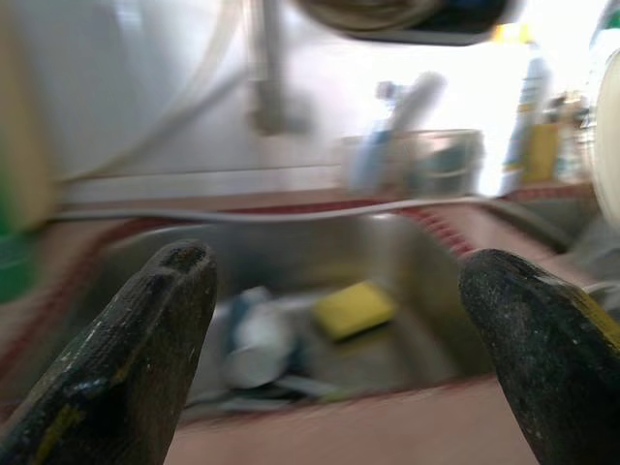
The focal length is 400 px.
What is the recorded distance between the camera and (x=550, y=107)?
2.049 feet

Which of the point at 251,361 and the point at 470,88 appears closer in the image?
the point at 251,361

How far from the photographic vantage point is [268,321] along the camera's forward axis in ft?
1.484

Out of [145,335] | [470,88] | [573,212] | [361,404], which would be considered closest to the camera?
[145,335]

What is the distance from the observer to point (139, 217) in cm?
50.9

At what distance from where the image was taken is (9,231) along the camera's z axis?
326 millimetres

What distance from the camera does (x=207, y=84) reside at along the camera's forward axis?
1.710 ft

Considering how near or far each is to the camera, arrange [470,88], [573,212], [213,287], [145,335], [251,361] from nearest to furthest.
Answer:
[145,335] → [213,287] → [251,361] → [470,88] → [573,212]

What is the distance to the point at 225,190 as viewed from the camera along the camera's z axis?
587 mm

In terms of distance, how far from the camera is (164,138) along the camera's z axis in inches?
21.25

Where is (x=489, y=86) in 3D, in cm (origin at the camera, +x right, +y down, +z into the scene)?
(23.8, -19.4, 52.0)

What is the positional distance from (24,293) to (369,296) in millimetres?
401

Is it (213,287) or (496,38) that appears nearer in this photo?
(213,287)

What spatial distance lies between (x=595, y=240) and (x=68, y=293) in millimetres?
667

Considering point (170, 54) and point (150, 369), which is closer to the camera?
point (150, 369)

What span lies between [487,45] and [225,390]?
574 millimetres

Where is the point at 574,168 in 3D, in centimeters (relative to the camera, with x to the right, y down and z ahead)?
(42.3, -10.2, 62.3)

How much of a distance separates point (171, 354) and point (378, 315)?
1.594 ft

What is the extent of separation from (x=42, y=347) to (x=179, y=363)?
301 mm

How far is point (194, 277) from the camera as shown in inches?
3.32

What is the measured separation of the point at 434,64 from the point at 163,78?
14.96 inches

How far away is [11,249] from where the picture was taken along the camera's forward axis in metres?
0.328

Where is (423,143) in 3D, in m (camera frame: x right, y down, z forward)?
(0.142, -0.112, 0.497)
